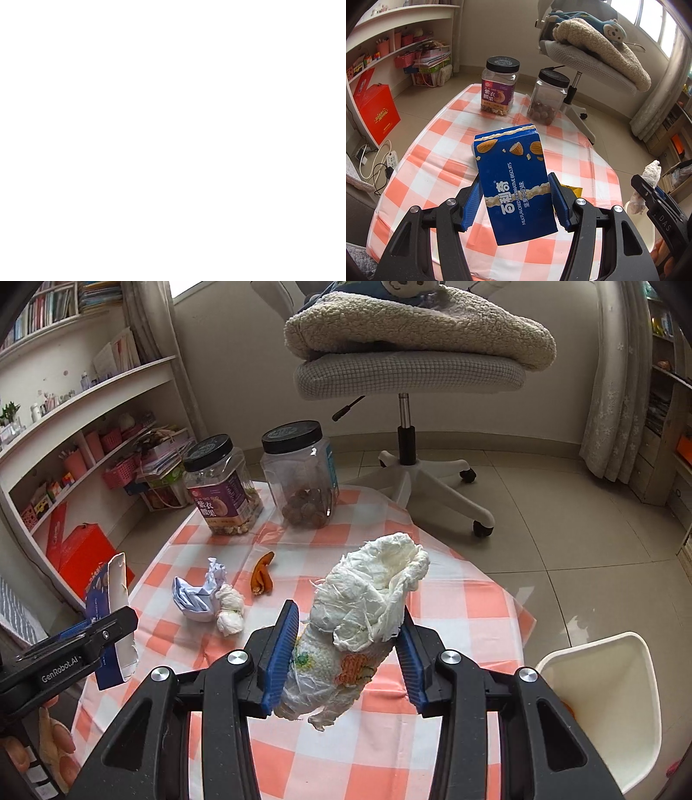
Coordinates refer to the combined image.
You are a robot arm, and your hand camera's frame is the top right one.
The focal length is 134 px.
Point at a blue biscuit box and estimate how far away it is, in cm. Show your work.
Pixel: (512, 173)
Opposite edges: (483, 192), (548, 177)
Size in the image = √((548 - 483)² + (192 - 177)²) = 67 px
Actual size ≈ 5.2 cm
Depth = focal length × actual size / size in the image = 134 × 5.2 / 67 = 10.4 cm
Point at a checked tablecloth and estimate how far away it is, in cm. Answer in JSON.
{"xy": [437, 155], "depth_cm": 28.4}
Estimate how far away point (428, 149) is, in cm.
28.7
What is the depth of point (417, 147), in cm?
28.2
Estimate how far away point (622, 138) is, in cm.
96.5
